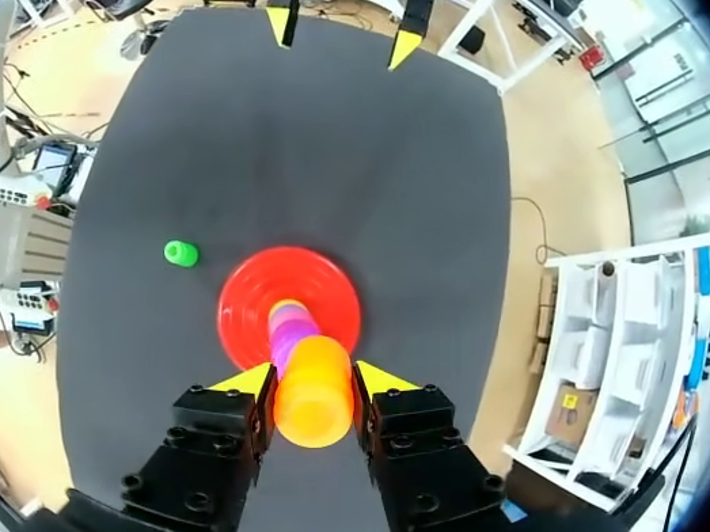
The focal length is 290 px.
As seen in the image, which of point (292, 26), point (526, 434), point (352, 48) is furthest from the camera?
point (526, 434)

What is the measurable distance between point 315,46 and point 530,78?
6.689ft

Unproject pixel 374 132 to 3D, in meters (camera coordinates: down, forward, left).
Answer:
(-0.193, 0.384, -0.031)

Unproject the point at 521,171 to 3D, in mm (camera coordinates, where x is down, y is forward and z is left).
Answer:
(-511, 1337, -937)

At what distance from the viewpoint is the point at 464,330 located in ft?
1.291

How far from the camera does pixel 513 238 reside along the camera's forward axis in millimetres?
1278

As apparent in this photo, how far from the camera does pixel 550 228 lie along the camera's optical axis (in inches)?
53.33

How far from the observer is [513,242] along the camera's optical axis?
1276mm

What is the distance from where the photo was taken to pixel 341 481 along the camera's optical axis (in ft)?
1.105

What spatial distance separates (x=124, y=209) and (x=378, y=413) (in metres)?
0.403

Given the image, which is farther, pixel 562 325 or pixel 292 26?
pixel 562 325

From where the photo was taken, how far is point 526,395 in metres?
1.273

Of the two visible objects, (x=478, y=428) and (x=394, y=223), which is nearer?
(x=394, y=223)

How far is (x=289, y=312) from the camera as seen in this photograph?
0.869 ft

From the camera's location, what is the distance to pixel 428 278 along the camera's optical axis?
385 mm

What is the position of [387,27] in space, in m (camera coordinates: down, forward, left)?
(-1.401, 1.256, -0.239)

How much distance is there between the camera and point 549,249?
1.341m

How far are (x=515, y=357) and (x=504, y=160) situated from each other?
1.168 meters

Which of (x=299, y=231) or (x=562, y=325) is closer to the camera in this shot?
(x=299, y=231)

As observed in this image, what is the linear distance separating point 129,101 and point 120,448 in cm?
55.8

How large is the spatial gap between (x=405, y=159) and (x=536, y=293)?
130.9 cm

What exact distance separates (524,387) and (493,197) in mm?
1342

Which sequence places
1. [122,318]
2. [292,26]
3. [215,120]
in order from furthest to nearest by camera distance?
[215,120], [122,318], [292,26]
